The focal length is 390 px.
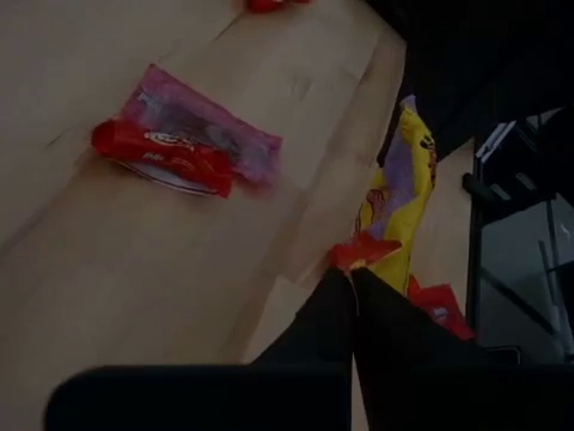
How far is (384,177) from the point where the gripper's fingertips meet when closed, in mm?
37

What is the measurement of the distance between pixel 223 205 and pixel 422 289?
0.650 ft

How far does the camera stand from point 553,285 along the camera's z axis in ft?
7.704

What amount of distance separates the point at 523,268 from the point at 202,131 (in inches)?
98.05

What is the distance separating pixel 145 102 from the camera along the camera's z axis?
0.903 feet

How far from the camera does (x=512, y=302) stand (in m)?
2.007

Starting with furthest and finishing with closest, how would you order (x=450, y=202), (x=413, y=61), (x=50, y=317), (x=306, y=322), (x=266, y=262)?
(x=450, y=202) → (x=266, y=262) → (x=50, y=317) → (x=413, y=61) → (x=306, y=322)

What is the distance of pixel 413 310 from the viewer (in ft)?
0.248

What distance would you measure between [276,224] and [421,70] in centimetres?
18.2

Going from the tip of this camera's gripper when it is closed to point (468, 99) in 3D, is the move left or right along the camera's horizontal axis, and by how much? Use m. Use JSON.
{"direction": "right", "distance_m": 0.038}

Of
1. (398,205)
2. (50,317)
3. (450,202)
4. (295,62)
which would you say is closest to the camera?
(398,205)

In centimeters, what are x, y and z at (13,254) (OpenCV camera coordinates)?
(-13.5, 1.9, 20.1)

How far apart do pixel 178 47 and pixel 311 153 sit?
0.136 metres

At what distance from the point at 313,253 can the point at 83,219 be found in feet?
0.512

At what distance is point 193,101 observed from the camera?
296 millimetres

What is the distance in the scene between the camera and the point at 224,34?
0.349m

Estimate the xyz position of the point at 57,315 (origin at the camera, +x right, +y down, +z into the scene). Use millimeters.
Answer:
(-113, 50, 200)

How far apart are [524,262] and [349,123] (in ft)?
7.825

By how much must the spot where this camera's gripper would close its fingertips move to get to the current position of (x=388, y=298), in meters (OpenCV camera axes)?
(0.003, -0.002, -0.027)

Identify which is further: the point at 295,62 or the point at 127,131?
the point at 295,62

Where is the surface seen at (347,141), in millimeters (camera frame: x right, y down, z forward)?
(60, -72, 378)

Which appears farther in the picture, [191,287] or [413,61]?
[191,287]

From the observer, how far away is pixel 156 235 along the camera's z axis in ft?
0.795

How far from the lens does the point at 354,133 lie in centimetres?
39.1

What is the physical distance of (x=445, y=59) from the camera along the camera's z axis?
0.115 meters

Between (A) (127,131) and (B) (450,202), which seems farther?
(B) (450,202)

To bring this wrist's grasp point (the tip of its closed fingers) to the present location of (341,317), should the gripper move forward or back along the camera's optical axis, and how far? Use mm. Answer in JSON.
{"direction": "back", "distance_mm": 35}
